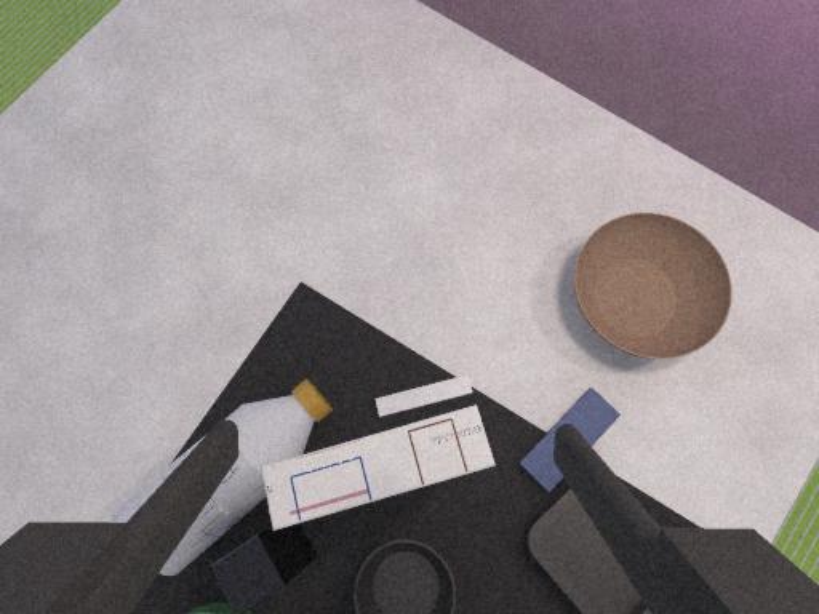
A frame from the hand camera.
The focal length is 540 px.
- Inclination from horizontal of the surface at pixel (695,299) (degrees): 48 deg
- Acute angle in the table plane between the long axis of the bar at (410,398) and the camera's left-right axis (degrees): 14 deg
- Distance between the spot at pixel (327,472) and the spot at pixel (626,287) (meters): 0.312 metres
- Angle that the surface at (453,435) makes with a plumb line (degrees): 90 deg
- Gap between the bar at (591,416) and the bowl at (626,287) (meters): 0.036 metres
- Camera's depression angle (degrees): 74 deg
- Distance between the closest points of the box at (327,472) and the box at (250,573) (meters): 0.040 metres
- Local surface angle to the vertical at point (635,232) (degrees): 34 deg
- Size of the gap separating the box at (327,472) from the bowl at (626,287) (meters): 0.122 metres
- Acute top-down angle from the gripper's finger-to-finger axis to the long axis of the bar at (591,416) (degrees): 45 deg
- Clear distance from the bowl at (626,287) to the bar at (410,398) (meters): 0.097 metres
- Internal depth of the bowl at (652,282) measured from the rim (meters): 0.036 metres
